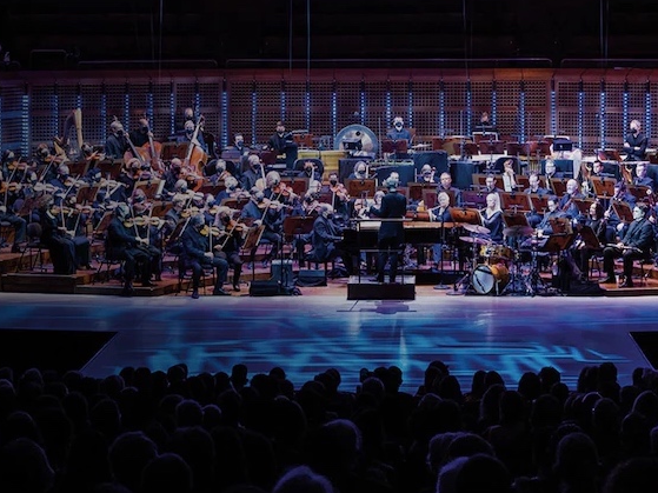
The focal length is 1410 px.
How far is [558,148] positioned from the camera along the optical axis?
24.3 metres

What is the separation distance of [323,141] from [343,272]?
7215 mm

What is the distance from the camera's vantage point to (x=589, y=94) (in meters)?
27.4

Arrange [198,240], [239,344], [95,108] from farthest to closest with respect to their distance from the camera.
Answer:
[95,108], [198,240], [239,344]

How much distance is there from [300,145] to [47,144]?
454 cm

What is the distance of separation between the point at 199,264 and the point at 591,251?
526 centimetres

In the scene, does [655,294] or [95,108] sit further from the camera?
[95,108]

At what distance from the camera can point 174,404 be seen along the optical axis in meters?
8.19

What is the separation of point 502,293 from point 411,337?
301 cm

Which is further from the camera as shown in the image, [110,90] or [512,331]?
[110,90]

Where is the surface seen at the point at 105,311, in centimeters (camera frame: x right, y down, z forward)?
(-275, 80, 1753)

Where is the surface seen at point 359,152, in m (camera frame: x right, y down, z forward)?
(0.55, -1.70, 25.33)

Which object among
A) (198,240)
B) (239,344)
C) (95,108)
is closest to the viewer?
(239,344)

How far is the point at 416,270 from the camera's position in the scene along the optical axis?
785 inches

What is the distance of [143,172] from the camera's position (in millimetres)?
22077

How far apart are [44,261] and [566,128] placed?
38.4 ft

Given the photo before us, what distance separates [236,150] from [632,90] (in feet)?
26.1

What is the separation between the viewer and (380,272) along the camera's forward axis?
59.8 feet

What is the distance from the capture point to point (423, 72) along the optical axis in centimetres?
2783

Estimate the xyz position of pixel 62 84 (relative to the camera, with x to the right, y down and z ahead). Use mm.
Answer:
(-4965, -3040, 26630)

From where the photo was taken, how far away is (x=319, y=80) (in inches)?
1097

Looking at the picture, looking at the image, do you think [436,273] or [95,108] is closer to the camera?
[436,273]

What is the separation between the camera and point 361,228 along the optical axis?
59.5ft
